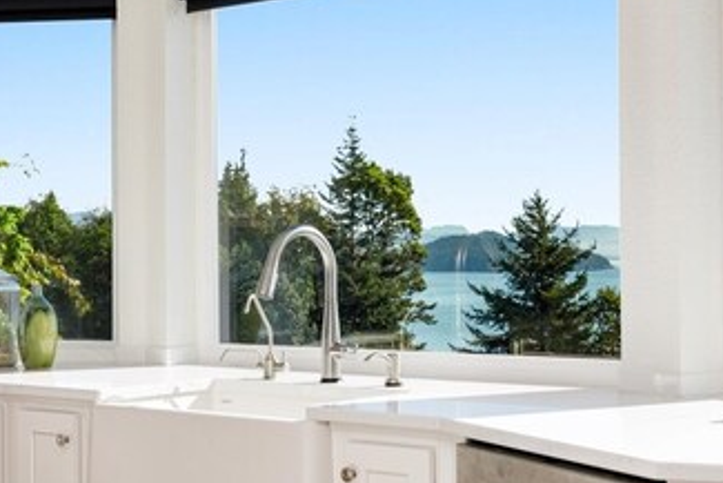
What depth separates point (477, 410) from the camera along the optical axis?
103 inches

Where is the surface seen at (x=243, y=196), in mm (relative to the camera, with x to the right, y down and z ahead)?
(-369, -139, 3969)

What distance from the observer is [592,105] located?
325 cm

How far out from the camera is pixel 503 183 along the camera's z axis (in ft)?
11.2

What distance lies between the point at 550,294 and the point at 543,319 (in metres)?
0.07

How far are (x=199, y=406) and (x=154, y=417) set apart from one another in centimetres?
43

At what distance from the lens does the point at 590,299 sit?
3.24m

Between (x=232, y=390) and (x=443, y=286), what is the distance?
650 mm

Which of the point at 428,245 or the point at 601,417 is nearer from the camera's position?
the point at 601,417

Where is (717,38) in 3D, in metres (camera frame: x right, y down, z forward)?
(0.84, -0.48, 2.99)

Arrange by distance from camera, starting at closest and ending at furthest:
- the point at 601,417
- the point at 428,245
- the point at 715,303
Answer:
1. the point at 601,417
2. the point at 715,303
3. the point at 428,245

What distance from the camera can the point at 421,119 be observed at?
3.58 metres

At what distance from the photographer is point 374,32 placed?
3.67 metres

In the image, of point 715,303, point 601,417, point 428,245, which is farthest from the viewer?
point 428,245

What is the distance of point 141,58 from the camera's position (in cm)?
400

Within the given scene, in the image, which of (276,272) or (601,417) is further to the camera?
(276,272)

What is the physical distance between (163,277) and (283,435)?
1.28m

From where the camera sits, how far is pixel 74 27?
4.16 metres

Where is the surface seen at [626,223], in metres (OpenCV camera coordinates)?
(0.64, -0.04, 3.05)

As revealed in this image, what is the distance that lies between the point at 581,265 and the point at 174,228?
1.35m

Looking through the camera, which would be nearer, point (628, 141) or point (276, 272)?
point (628, 141)

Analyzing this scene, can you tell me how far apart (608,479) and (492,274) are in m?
1.34

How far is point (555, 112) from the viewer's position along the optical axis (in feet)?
10.9
